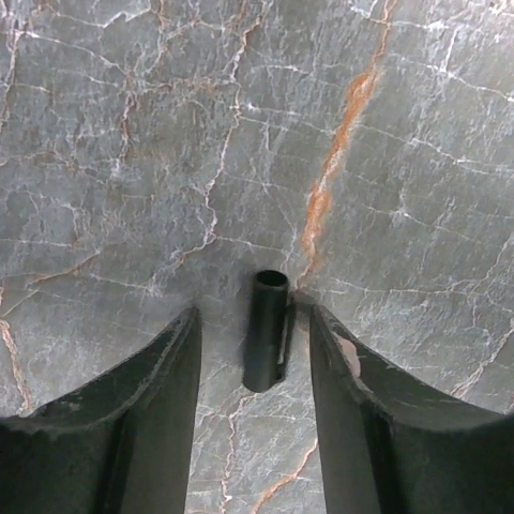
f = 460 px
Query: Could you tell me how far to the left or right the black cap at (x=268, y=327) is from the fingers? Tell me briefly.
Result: From here, 4 millimetres to the right.
